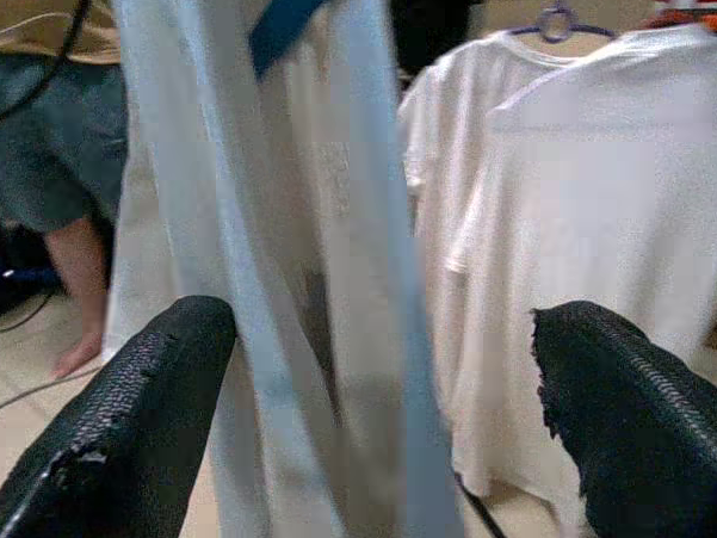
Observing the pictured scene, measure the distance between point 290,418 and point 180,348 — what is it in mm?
28

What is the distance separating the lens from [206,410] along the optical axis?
8.5cm

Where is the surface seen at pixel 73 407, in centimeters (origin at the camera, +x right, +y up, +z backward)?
(-3.8, -1.8, -6.3)

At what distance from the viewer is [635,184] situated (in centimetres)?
56.9

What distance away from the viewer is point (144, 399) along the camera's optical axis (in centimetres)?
6.5

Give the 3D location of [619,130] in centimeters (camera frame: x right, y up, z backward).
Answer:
(30.2, 16.0, -55.6)

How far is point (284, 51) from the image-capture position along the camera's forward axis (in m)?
0.092

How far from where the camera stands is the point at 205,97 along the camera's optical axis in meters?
0.087

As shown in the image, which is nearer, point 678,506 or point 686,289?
point 678,506

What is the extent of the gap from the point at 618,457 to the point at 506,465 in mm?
887

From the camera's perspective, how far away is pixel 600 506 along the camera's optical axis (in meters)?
0.078

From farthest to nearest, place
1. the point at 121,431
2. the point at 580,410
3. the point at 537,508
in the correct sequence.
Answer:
the point at 537,508 > the point at 580,410 > the point at 121,431

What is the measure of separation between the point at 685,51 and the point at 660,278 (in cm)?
25.4

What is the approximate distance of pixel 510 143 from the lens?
24.58 inches

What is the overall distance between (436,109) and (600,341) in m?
0.680

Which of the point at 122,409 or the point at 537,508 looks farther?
the point at 537,508

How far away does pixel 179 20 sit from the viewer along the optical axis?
0.282ft
